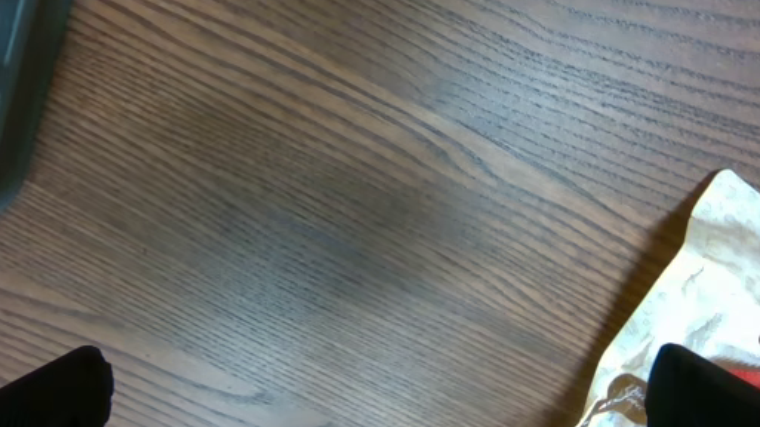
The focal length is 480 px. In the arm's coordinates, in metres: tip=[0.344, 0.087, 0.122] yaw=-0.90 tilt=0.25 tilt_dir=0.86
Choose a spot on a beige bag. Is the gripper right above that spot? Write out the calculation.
Beige bag: at (738, 301)
Where the gripper would land: (375, 221)
Offset right in the picture: about 0.146 m
Offset up in the picture: about -0.022 m
Picture right, in the arm's axes = (cos(yaw), sin(yaw)) = (cos(-0.90), sin(-0.90)) = (0.622, -0.783)
Picture up, in the arm's axes = (-sin(yaw), cos(yaw)) = (0.783, 0.622)
Move = offset right * picture right + offset up * picture up = 0.146 * (0.622, -0.783) + (-0.022) * (0.783, 0.622) = (0.074, -0.128) m
Target = tip + move = (0.344, 0.087) + (0.074, -0.128) = (0.418, -0.041) m
Distance to move = sqrt(0.074^2 + (-0.128)^2) = 0.148 m
Lined up (within 0.02 m)? 0.148 >= 0.02, so no
